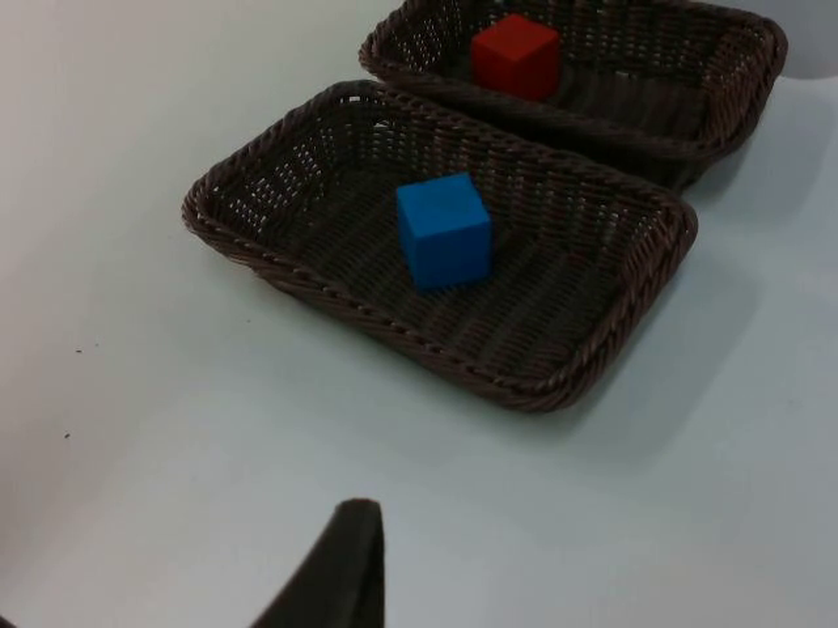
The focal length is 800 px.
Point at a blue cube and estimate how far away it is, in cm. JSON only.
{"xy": [444, 232], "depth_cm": 48.6}
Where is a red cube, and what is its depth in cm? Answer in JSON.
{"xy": [517, 55], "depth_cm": 60.1}
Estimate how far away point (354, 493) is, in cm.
44.0
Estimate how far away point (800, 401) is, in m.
0.47
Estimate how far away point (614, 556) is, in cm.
40.9
